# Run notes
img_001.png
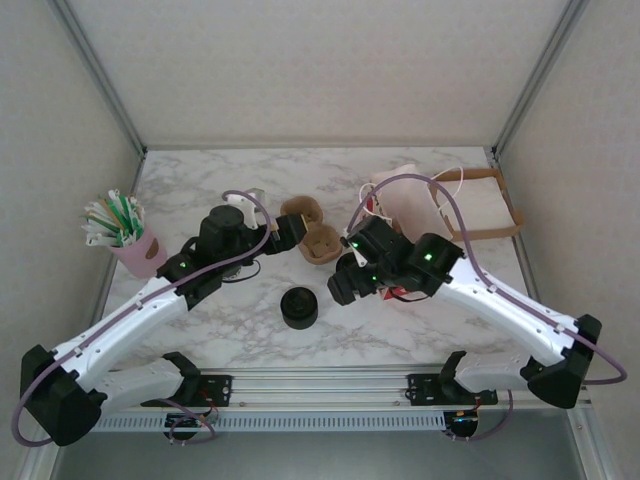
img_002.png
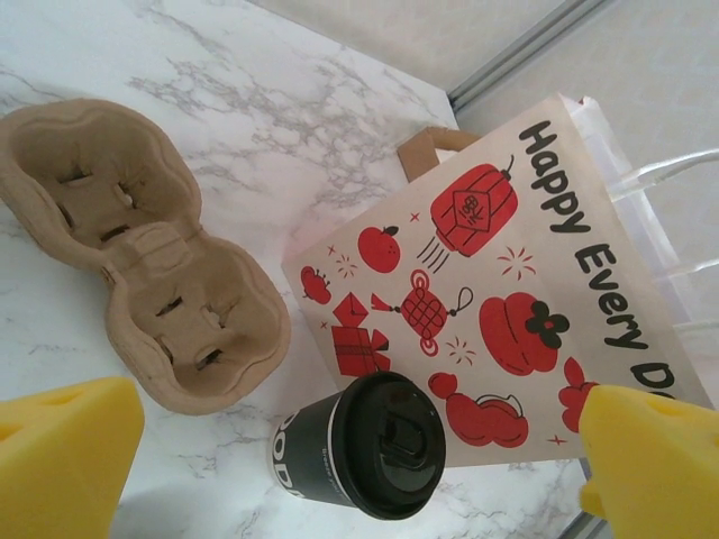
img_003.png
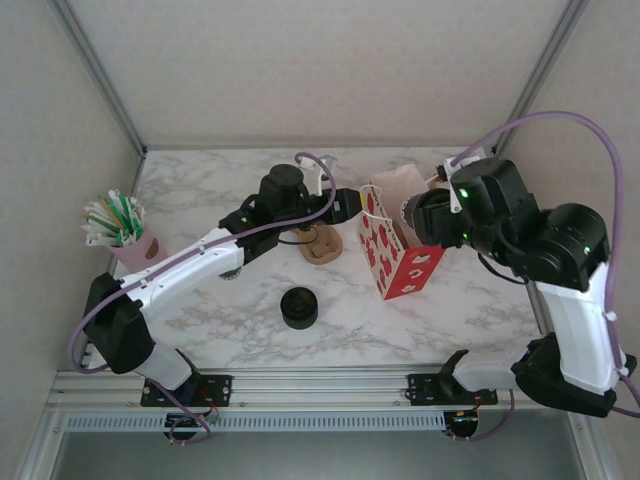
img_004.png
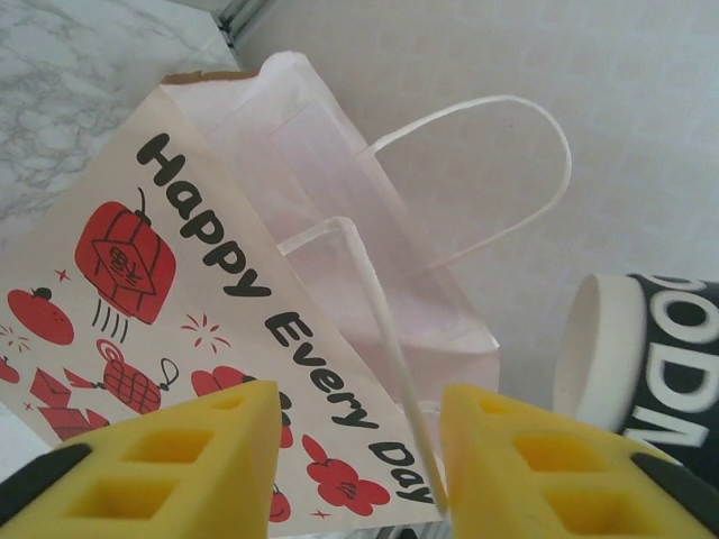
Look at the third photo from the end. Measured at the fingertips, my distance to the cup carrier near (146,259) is two hundred twenty millimetres.
